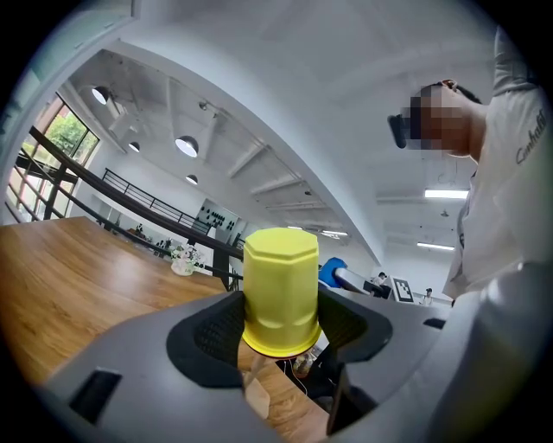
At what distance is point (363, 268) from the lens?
15.556 ft

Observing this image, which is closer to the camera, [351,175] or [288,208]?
[351,175]

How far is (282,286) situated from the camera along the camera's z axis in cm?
7.5

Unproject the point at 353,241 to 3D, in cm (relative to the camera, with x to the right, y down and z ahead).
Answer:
(354.0, 91.8, 558.6)

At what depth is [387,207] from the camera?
122.97 inches

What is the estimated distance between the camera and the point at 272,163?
4.22 meters

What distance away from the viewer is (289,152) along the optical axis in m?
1.40

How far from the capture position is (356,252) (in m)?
5.29

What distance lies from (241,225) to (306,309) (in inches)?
305.99

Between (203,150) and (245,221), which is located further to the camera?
(245,221)

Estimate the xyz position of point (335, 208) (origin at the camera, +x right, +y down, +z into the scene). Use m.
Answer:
(1.004, -0.234, 2.167)

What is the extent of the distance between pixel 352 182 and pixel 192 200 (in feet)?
22.06

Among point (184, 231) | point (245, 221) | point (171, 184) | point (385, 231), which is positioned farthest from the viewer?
point (245, 221)

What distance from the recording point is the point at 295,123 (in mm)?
1372

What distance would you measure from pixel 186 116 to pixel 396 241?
870.0 cm

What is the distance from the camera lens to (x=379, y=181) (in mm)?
2665

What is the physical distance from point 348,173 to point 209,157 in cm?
557.5

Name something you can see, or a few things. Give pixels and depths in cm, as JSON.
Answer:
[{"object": "yellow cup", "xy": [281, 295], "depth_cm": 7.7}]
